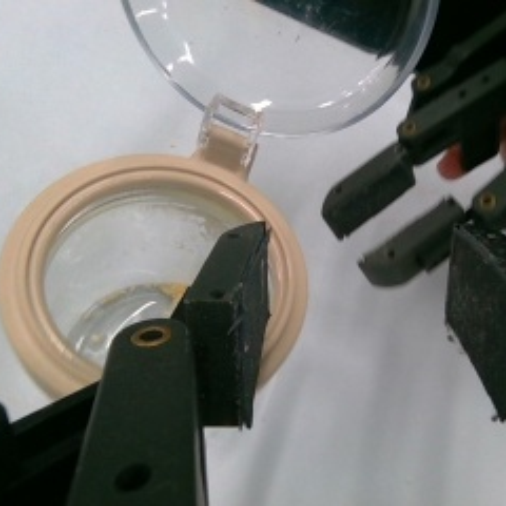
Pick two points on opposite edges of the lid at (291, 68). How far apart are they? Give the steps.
Real span ≈ 6.9 cm
Endpoints: (161, 68), (412, 68)
Span in the image = 412 - 161 = 251 px
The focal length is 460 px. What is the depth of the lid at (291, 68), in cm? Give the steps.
Depth = focal length × real span / span in the image = 460 × 6.9 / 251 = 12.6 cm
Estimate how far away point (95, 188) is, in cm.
13.0
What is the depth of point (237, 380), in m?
0.077
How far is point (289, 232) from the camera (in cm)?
14.4
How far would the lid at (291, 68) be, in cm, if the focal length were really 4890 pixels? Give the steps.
Depth = focal length × real span / span in the image = 4890 × 6.9 / 251 = 134.4 cm
